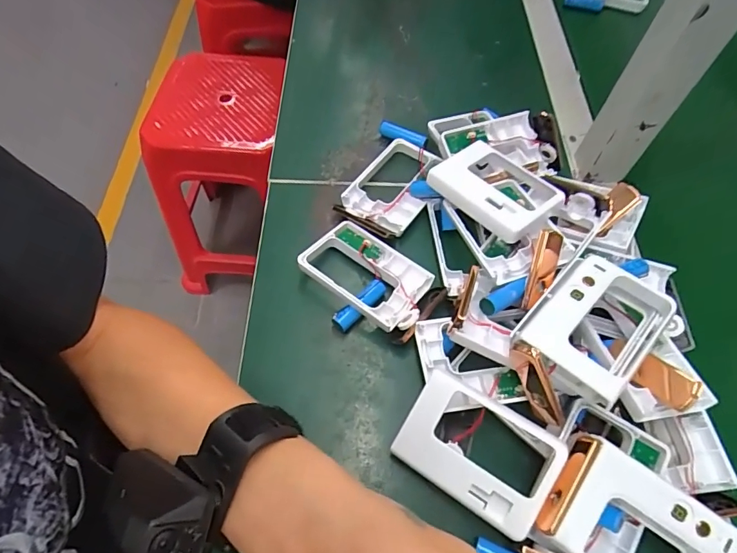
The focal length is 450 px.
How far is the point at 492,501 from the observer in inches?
10.85

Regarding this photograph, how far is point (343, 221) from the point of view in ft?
1.29

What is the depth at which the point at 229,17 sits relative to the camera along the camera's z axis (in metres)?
1.03

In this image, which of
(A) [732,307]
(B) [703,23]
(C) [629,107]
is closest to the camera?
(B) [703,23]

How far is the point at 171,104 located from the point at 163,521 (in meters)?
0.88

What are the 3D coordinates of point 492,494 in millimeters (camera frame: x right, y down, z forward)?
(76, 133, 276)

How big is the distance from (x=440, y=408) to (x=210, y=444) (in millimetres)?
146

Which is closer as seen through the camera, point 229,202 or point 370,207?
point 370,207

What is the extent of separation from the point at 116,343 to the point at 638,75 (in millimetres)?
426

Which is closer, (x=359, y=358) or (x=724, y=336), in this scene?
(x=359, y=358)

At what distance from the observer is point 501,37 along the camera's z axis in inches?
21.56

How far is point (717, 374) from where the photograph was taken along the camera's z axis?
69.9cm

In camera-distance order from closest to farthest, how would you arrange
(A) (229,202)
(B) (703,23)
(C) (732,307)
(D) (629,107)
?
(B) (703,23)
(D) (629,107)
(C) (732,307)
(A) (229,202)

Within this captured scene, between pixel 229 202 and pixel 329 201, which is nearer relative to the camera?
pixel 329 201

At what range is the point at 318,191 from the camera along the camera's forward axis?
1.422 ft

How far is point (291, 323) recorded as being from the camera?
0.36 m

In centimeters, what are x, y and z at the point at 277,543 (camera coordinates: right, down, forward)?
(-3.8, 11.0, 18.6)

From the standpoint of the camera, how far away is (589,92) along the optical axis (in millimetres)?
768

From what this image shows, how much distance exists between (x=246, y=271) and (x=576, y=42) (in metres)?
0.79

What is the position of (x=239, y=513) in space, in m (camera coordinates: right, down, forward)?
(-0.058, 0.106, 0.203)

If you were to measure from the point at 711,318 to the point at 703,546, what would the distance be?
556mm

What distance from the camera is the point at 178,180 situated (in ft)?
2.91

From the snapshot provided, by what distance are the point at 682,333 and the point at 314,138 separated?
415 mm
